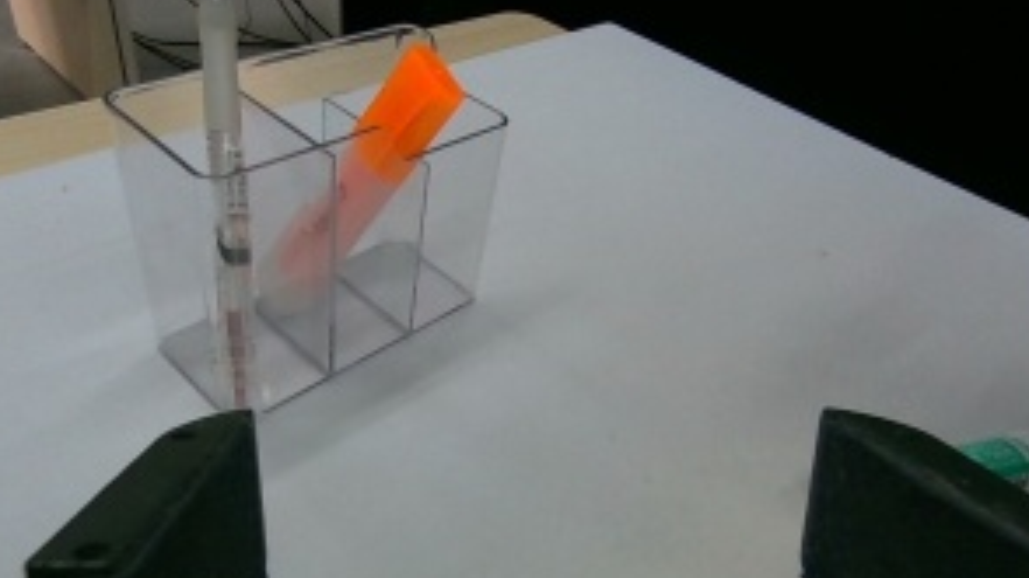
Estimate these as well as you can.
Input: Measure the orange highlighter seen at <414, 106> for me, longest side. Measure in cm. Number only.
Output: 8.6
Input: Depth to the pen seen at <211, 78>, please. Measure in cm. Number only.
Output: 24.1
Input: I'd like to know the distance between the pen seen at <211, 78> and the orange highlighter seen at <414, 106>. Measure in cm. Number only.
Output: 6.5
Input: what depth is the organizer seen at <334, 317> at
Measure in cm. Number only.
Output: 27.5
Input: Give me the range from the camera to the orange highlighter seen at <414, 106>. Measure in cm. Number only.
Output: 24.5
